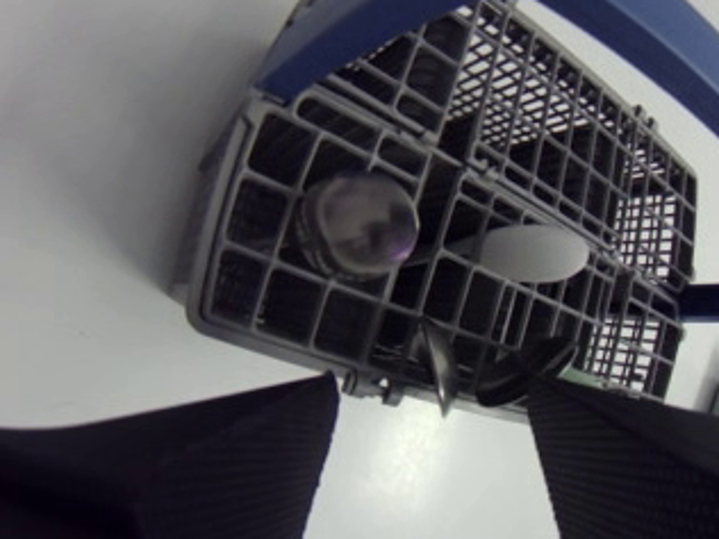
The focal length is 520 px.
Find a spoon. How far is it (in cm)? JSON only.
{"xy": [533, 253], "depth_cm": 15.3}
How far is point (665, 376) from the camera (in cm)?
23.1
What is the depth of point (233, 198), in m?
0.12
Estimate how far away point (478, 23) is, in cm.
18.9
